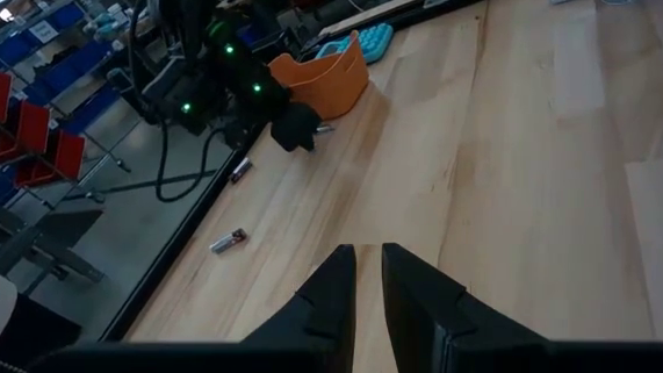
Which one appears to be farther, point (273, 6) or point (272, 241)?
point (273, 6)

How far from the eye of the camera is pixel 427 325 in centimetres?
6.6

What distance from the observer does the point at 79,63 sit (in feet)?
12.24

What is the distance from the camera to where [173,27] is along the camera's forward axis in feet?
1.34

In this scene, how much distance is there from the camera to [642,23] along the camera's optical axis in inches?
16.27

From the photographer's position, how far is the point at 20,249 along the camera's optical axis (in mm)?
2087

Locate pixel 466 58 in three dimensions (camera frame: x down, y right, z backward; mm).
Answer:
(-182, 192, -540)

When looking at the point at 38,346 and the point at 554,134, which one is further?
the point at 38,346

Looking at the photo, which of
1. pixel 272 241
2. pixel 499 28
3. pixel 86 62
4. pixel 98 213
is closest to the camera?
pixel 272 241

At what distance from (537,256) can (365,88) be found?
411 millimetres

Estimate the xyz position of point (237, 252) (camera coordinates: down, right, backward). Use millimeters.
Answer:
(85, -120, -478)

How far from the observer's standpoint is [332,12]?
3286mm

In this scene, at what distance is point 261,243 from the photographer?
467mm

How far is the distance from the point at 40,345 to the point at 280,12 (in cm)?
301.6

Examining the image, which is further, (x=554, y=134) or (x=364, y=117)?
(x=364, y=117)

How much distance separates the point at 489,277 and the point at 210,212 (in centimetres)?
43.3

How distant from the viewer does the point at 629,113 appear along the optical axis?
338 millimetres

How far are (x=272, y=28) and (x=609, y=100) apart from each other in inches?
122.95

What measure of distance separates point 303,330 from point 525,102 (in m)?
0.43

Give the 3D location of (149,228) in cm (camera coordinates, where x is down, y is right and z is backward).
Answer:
(29.3, -127.6, -260.2)

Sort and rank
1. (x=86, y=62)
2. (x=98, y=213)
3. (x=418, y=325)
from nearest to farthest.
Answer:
(x=418, y=325) → (x=98, y=213) → (x=86, y=62)

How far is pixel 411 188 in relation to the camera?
40.6 centimetres

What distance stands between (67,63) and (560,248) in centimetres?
452.0
